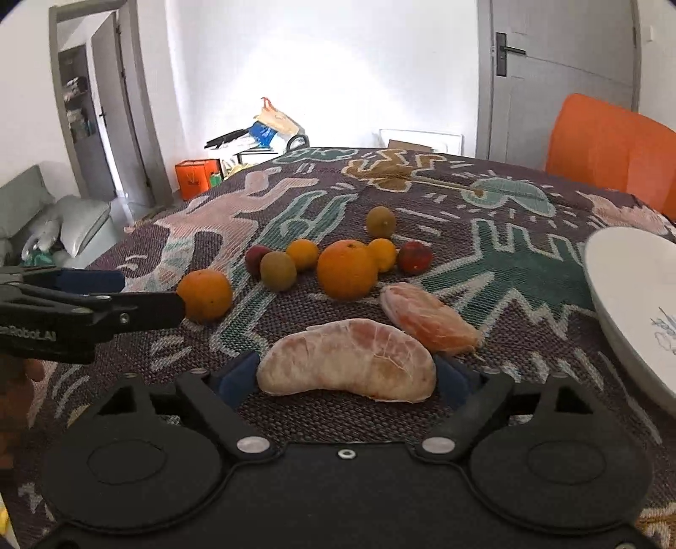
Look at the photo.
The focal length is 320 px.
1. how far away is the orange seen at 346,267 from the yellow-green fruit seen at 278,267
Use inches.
1.9 in
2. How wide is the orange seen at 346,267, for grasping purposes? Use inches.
1.5 in
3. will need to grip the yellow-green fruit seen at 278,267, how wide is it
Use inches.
1.0 in
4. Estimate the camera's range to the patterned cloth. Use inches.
10.2 in
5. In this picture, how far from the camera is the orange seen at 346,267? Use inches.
7.8 in
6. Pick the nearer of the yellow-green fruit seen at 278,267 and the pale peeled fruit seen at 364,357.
the pale peeled fruit
